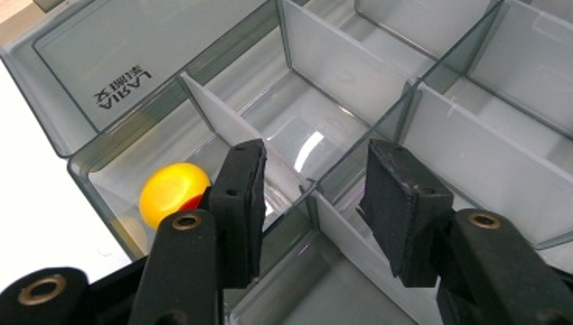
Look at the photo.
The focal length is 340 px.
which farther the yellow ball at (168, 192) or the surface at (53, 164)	the surface at (53, 164)
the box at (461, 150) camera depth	11.2 centimeters
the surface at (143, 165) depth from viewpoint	15.5 centimeters
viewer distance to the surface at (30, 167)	16.5 centimeters
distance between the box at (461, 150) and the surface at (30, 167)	19.1 centimeters
